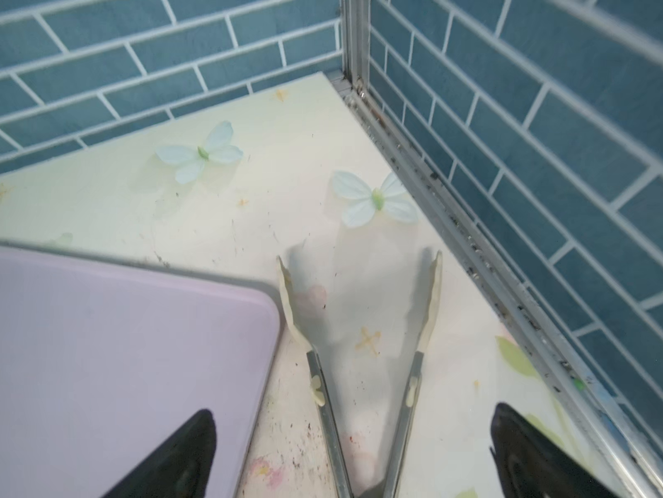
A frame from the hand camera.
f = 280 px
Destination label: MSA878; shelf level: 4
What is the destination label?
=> The destination label is MSA878.
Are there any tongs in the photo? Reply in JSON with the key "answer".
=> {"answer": "yes"}
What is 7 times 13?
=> It is 91.
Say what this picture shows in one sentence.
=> A pair of open tongs lies on a pale, patterned surface next to a lavender tray, in a corner with blue brick-patterned walls.
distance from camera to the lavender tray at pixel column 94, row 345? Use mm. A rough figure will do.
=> 271 millimeters
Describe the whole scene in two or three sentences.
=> A pale surface with a faded butterfly and leaf pattern sits in a corner between two blue brick-patterned walls, with a metal rail along the right side. A smooth lavender tray is on the left, and grey tongs with cream tips lie open beside it. Two dark, blurry gripper fingers show at the bottom edge.
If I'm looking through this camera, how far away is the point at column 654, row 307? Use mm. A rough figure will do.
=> 188 millimeters
